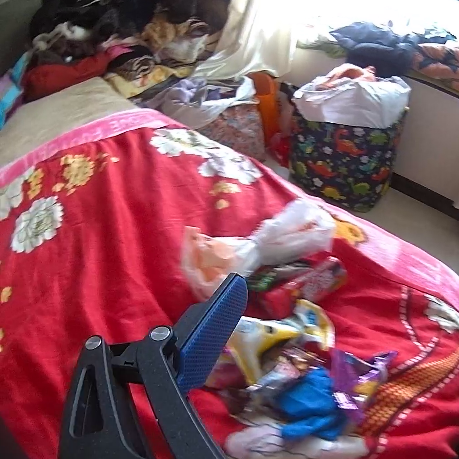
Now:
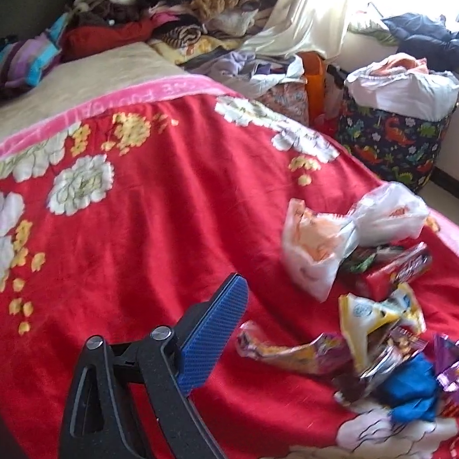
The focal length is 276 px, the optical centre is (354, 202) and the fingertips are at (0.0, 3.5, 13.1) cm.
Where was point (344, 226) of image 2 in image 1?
[241, 247]
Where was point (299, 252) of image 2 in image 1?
[196, 275]
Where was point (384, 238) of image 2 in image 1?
[290, 254]
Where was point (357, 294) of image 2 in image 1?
[252, 312]
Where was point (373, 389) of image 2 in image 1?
[261, 404]
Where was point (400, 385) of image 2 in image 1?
[292, 402]
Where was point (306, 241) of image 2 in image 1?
[207, 264]
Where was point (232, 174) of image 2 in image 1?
[157, 205]
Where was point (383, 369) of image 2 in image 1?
[268, 384]
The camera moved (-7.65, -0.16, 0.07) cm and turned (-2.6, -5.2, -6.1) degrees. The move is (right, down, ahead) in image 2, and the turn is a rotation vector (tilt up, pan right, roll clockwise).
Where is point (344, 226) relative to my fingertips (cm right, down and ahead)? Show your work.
Match in image 1: (241, 247)
Lens distortion: too large to triangulate
Depth by eye ≈ 25.3 cm
Right of the camera = (x − centre x) × depth / focal length = (344 − 354) × 25.3 / 276 = -0.9 cm
Down from the camera = (y − centre y) × depth / focal length = (226 − 202) × 25.3 / 276 = 2.2 cm
From the fingertips = (right, down, depth) − fingertips = (-0.9, 2.2, 25.3) − (0.0, 3.5, 13.1) = (-0.9, -1.3, 12.2) cm
If I closed now, would that point be between the fingertips? no
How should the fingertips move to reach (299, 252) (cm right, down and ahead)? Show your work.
Match in image 1: (196, 275)
Lens distortion: too large to triangulate
Depth by eye ≈ 20.8 cm
Right of the camera ≈ -4.3 cm
Down from the camera ≈ 3.9 cm
From the fingertips = (right, down, depth) − fingertips = (-4.3, 3.9, 20.8) − (0.0, 3.5, 13.1) = (-4.3, 0.4, 7.7) cm
If I closed now, would that point be between the fingertips? no
